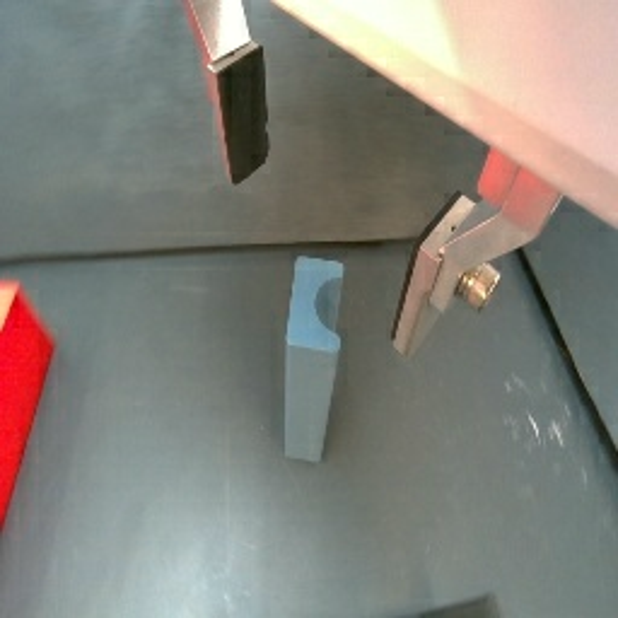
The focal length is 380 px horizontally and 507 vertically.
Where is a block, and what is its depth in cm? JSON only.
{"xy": [312, 351], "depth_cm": 16.1}
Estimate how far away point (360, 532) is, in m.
0.221
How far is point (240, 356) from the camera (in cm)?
27.1
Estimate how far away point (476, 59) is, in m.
0.076
